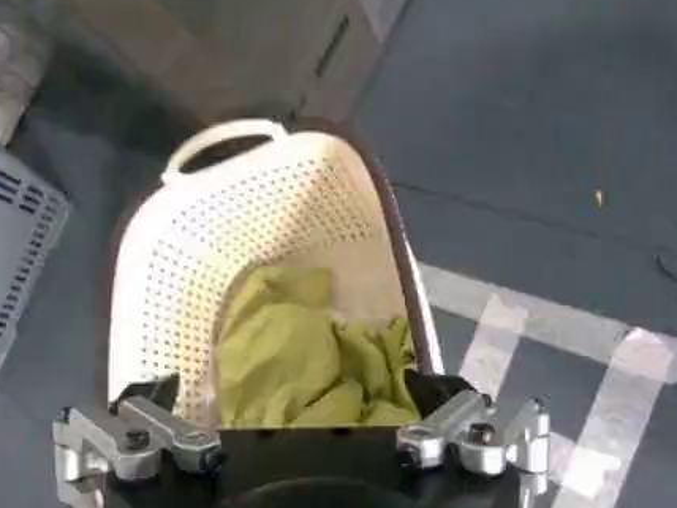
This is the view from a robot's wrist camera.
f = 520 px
The real-world distance between point (x=665, y=228) and point (x=522, y=358) is approximately 14.8 cm.
The distance between the lens and point (x=522, y=358) is 44.7 cm.
The estimated depth of point (x=669, y=72) from the camera is 48.0 cm.
As the crow flies, point (x=608, y=141) to point (x=658, y=154) is 3.8 cm.
The direct distance between point (x=669, y=72) and point (x=470, y=304) works out to 25.7 cm.
